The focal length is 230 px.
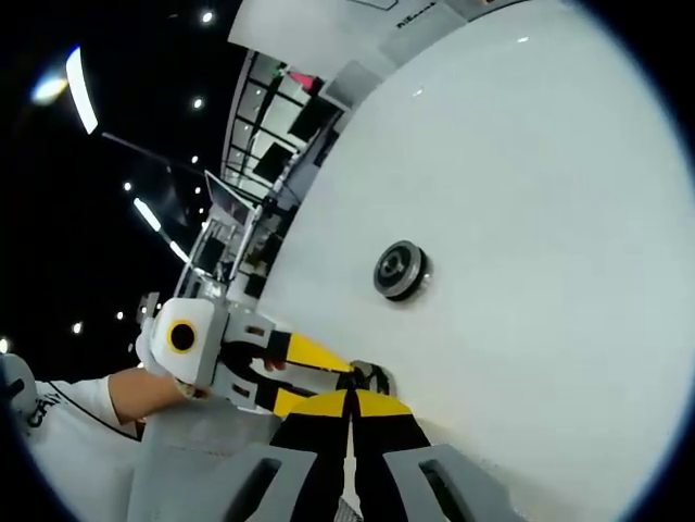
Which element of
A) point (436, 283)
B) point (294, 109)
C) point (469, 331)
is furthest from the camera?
point (294, 109)

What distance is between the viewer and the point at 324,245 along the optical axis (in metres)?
0.346

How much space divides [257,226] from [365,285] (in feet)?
2.093

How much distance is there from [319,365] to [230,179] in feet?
19.369

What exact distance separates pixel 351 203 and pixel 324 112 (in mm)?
3187

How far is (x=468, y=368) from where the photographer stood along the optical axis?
3.94 inches

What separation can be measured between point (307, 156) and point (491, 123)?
2114mm

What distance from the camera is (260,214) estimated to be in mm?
700

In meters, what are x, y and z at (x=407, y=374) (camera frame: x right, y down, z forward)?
(0.036, 0.059, 0.130)

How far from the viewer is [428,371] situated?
0.392 feet

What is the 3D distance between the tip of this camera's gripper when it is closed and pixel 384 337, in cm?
4.6

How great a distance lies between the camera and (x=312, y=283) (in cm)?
32.3

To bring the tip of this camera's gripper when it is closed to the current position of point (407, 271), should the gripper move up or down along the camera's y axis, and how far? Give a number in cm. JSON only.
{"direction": "up", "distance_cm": 6.6}

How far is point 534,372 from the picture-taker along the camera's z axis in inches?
2.77

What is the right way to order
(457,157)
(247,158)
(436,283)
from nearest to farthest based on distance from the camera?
(436,283) → (457,157) → (247,158)

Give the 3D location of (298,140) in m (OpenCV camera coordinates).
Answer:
(-0.936, -2.480, 3.531)

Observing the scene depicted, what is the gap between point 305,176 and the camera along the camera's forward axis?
2.089 meters

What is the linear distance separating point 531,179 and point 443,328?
0.113 m

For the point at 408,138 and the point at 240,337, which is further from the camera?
the point at 408,138

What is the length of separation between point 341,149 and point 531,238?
0.635 meters

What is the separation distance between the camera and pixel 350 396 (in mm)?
97

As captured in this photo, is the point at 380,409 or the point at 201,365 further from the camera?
the point at 201,365

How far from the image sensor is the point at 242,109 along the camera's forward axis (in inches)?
113.19

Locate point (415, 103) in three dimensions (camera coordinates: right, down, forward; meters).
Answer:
(0.117, -0.312, 0.311)

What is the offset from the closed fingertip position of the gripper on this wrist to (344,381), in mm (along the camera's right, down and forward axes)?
(-7, 4, 13)

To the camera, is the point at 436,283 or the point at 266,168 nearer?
the point at 436,283

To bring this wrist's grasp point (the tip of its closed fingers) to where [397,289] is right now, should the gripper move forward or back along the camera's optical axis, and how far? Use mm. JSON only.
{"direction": "forward", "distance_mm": 21}
